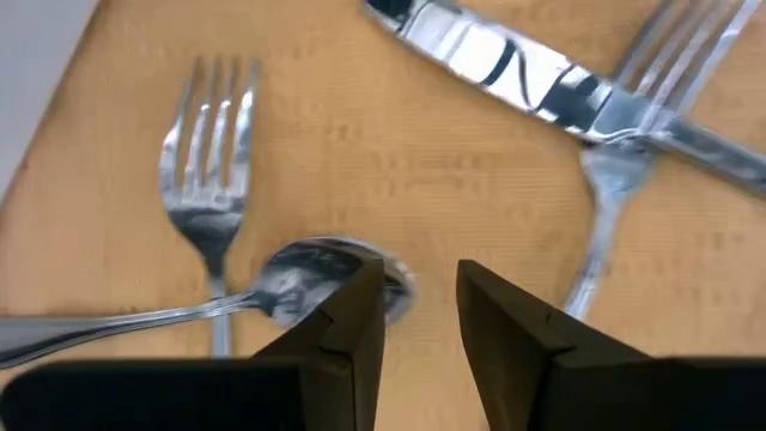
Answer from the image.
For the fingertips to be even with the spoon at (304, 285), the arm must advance 2.8cm.
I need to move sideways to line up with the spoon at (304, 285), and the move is 3.8cm to the left.
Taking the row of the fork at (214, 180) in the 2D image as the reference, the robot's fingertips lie below it.
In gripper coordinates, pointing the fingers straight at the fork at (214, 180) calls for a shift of 6.6cm to the left and 2.1cm up.
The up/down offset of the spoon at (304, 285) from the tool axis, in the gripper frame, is 1.9cm down.
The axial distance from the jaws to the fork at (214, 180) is 3.0cm.
